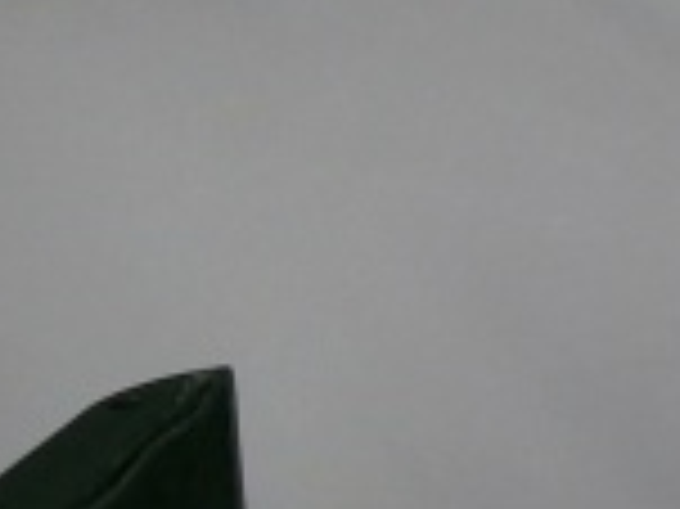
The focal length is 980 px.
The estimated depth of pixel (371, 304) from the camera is 9.3 inches.
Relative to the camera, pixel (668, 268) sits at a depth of 9.0 inches.
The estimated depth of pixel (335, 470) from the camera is 8.1 inches.
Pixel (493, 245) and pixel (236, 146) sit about 3.2 inches from each other.
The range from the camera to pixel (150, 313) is 9.7 inches.
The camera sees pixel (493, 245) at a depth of 9.6 inches.
